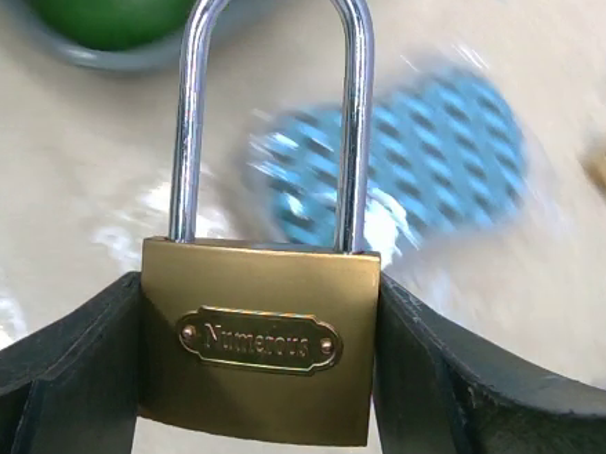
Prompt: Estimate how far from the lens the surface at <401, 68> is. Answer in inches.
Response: 13.6 in

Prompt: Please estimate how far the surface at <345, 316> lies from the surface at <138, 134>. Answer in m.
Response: 0.217 m

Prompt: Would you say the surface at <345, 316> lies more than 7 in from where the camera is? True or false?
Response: False

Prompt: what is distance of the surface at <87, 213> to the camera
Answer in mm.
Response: 290 mm

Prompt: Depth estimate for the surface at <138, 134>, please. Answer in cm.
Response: 30.0 cm

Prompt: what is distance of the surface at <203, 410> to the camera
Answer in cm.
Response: 12.4 cm

